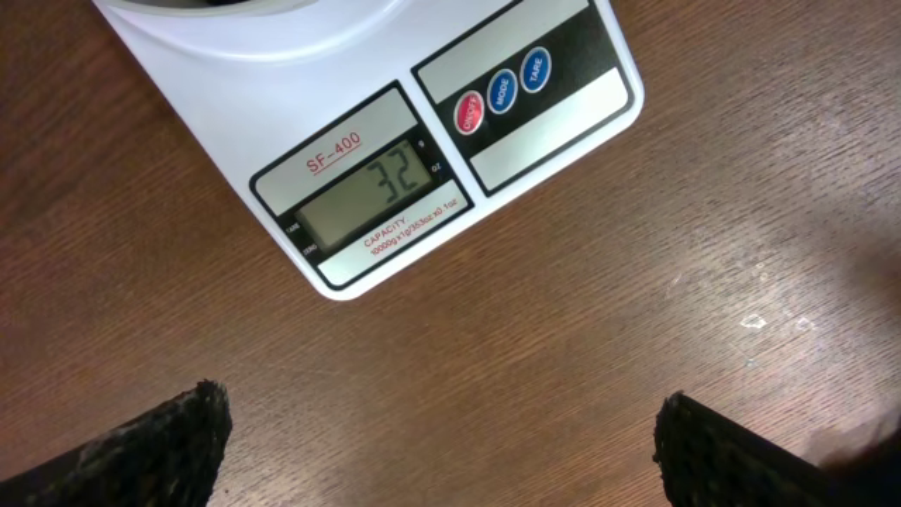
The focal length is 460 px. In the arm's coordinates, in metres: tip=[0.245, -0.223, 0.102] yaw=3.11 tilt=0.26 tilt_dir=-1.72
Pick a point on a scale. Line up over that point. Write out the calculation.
Scale: pixel (380, 113)
Going straight down, the gripper lands at: (441, 279)
Gap right in the image ≈ -0.022 m
Gap up in the image ≈ 0.069 m
Image right, in the arm's axes = (cos(yaw), sin(yaw)) = (cos(3.11), sin(3.11)) = (-1.000, 0.032)
Image up, in the arm's axes = (-sin(yaw), cos(yaw)) = (-0.032, -1.000)
Move = gap right × image right + gap up × image up = -0.022 × (-1.000, 0.032) + 0.069 × (-0.032, -1.000) = (0.020, -0.070) m
Target = tip + move = (0.245, -0.223) + (0.020, -0.070) = (0.265, -0.293) m
Distance to move = √(0.020² + (-0.070)²) = 0.073 m
Lined up before the move (within 0.02 m)? 0.073 ≥ 0.02, so no
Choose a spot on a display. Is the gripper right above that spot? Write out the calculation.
Display: pixel (392, 178)
Going straight down, the gripper lands at: (441, 279)
Gap right in the image ≈ -0.019 m
Gap up in the image ≈ 0.045 m
Image right, in the arm's axes = (cos(yaw), sin(yaw)) = (cos(3.11), sin(3.11)) = (-1.000, 0.032)
Image up, in the arm's axes = (-sin(yaw), cos(yaw)) = (-0.032, -1.000)
Move = gap right × image right + gap up × image up = -0.019 × (-1.000, 0.032) + 0.045 × (-0.032, -1.000) = (0.018, -0.046) m
Target = tip + move = (0.245, -0.223) + (0.018, -0.046) = (0.263, -0.269) m
Distance to move = √(0.018² + (-0.046)²) = 0.049 m
Lined up (within 0.02 m)? 0.049 ≥ 0.02, so no
